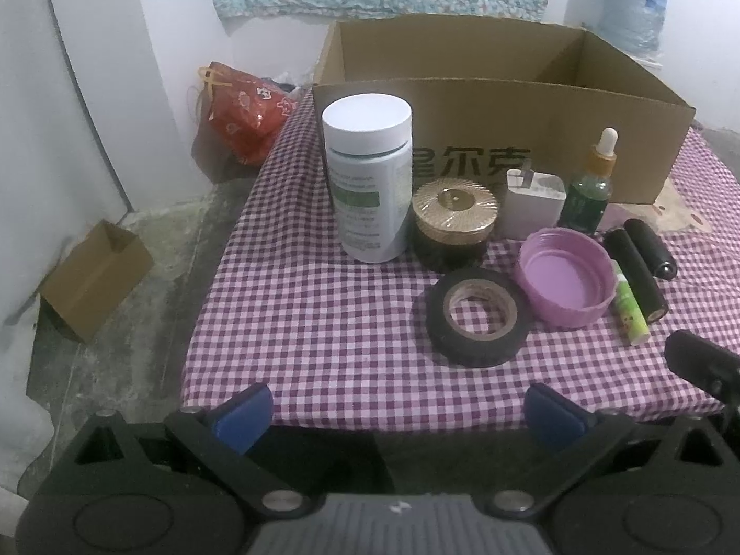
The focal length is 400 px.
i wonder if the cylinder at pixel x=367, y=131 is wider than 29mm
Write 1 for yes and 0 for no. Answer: 1
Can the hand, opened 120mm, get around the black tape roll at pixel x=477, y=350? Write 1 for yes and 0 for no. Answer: 1
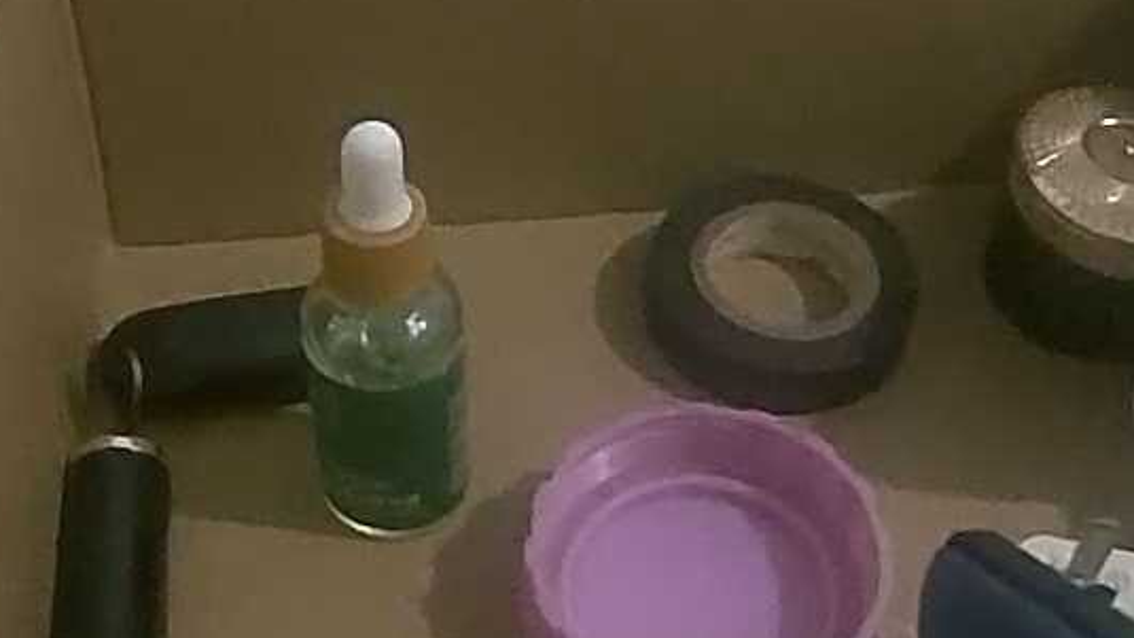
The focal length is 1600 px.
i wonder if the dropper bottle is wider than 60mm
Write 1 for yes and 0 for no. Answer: 0
